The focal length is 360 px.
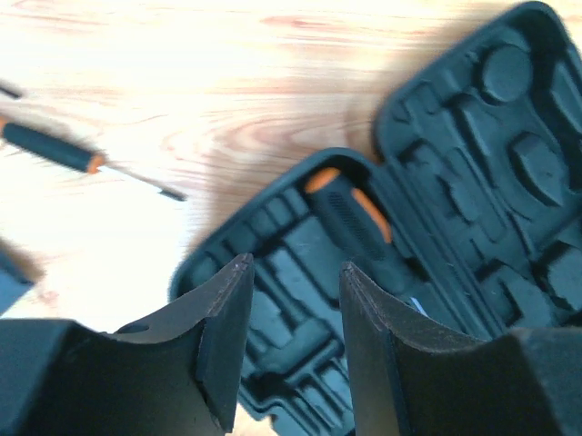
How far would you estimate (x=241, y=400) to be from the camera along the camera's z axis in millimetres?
209

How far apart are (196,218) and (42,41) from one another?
12.2cm

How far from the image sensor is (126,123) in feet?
0.652

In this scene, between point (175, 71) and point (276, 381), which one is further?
point (276, 381)

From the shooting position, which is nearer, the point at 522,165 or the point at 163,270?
the point at 163,270

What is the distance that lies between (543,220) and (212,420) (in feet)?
0.893

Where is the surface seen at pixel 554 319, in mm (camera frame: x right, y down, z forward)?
(195, 74, 266)

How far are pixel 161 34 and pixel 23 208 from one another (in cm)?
12.3

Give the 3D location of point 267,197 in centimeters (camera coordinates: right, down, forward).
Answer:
(-1.6, -1.3, 19.4)

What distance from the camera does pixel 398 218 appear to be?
21.8 cm

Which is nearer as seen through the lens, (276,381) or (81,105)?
(81,105)

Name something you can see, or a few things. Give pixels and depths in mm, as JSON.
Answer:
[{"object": "orange-black handle", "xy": [351, 218], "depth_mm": 204}, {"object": "black-handled screwdriver", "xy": [55, 149], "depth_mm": 184}]

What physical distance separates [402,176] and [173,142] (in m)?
0.135

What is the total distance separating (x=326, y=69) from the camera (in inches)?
8.61

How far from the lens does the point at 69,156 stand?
18.5 centimetres

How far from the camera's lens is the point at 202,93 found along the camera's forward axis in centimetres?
20.5

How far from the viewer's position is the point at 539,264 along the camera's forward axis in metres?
0.256

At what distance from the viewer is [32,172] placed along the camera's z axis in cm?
19.2
